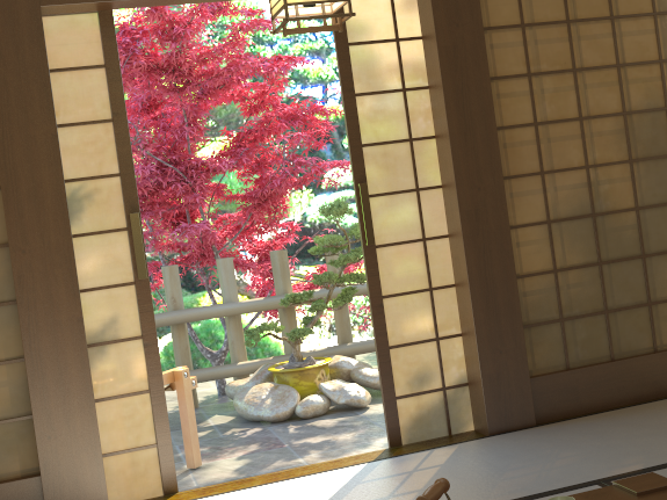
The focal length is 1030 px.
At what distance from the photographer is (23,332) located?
14.6 ft

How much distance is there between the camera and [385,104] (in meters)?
5.04

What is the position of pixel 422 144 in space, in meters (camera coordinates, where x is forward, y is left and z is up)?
(5.10, -0.45, 0.53)

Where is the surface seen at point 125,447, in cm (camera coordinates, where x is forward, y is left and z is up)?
(476, 94, -89)

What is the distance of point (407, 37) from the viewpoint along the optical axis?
5.06 m

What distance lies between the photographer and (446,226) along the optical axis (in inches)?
202

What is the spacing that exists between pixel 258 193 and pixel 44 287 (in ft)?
11.8

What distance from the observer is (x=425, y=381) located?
16.8 feet

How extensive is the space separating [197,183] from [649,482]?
5282 millimetres

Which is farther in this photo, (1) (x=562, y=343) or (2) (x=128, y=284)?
(1) (x=562, y=343)

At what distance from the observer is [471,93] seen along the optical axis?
494 centimetres

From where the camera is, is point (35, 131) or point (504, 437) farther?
point (504, 437)

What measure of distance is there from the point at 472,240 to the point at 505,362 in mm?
616

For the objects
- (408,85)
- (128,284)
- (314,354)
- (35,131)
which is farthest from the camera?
(314,354)

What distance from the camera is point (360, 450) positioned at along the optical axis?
5.50 metres

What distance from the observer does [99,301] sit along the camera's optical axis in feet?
15.5

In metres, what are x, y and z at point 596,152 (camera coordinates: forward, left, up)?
(5.22, -1.35, 0.50)

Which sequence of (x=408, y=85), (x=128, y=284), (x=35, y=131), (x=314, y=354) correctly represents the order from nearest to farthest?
(x=35, y=131) → (x=128, y=284) → (x=408, y=85) → (x=314, y=354)

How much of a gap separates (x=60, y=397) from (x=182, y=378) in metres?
1.15

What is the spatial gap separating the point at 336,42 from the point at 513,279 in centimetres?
144

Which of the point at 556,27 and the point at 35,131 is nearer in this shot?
the point at 35,131

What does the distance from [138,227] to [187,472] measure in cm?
155

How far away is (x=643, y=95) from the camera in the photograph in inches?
208
